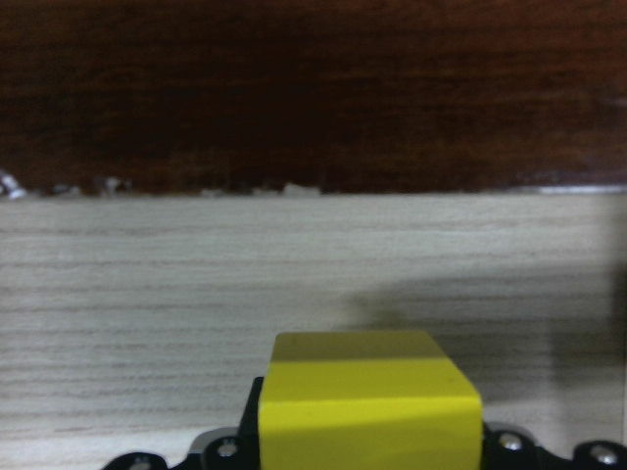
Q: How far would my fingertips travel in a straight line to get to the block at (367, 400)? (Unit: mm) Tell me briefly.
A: From the end effector fingertips to the block at (367, 400) it is 63 mm.
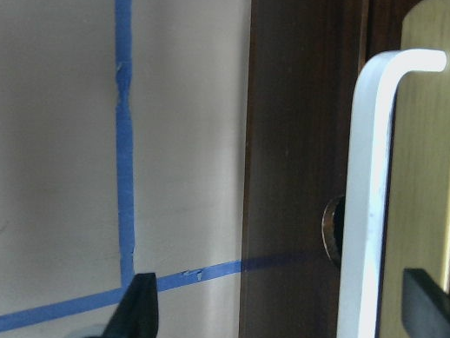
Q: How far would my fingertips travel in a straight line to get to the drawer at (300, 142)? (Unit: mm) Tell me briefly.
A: From the end effector fingertips to the drawer at (300, 142) it is 97 mm.
